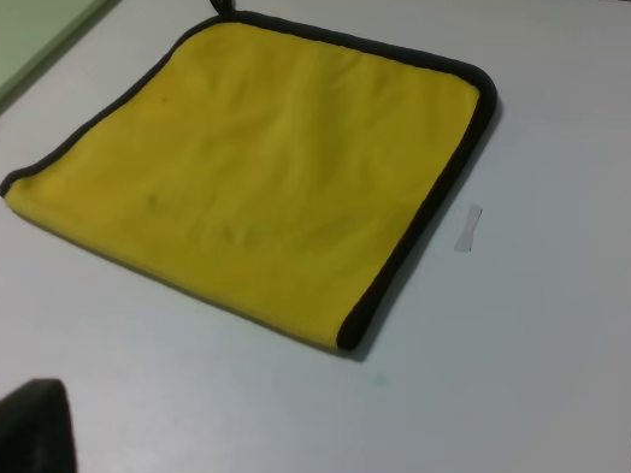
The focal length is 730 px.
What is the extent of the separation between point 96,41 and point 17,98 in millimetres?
84

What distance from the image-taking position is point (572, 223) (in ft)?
1.447

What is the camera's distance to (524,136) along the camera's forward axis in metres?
0.494

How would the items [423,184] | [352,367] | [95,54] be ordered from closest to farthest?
[352,367], [423,184], [95,54]

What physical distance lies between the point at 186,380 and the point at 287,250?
9.6 centimetres

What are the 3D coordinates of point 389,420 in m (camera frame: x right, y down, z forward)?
(0.038, 0.094, 0.375)

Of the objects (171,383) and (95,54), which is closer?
(171,383)

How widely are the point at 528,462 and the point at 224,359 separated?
169 millimetres

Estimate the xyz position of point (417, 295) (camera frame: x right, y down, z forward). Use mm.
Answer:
(59, 34, 422)

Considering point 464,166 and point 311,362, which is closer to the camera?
point 311,362

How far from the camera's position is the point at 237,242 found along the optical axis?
45.3 cm

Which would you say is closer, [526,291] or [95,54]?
[526,291]

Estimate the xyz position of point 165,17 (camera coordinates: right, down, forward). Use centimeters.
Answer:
(-13.0, -19.0, 64.2)

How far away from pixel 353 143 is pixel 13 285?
0.776 ft

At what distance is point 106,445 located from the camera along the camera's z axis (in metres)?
0.389

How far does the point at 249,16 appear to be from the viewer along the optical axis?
606 millimetres

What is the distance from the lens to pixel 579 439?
0.356 metres

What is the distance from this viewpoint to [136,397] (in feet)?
1.326

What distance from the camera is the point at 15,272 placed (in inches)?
18.74

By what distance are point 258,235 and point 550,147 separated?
0.663ft

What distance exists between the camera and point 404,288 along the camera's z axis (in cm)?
42.6

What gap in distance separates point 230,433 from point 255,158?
0.638 ft

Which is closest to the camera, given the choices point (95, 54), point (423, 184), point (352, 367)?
point (352, 367)
